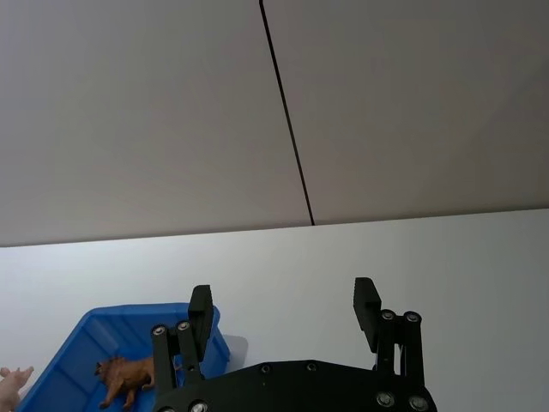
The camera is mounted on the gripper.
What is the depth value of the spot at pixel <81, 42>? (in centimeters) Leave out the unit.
46.2
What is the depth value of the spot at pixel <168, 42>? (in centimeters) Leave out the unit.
43.9
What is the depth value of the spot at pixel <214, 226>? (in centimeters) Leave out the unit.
61.9
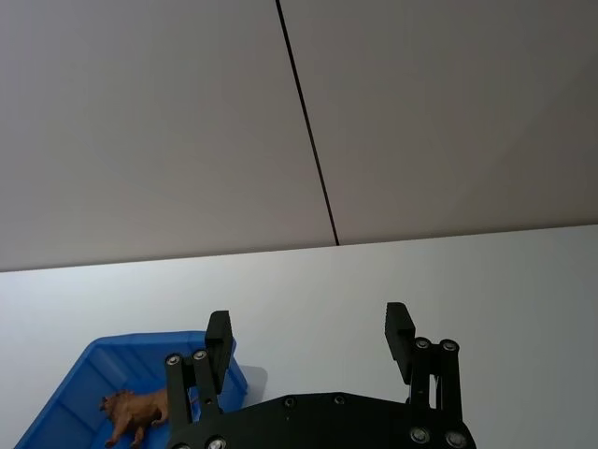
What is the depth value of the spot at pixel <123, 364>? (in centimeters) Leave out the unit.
42.1
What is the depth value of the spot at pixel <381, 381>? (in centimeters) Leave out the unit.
36.8
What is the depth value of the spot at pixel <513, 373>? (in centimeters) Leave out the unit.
34.0
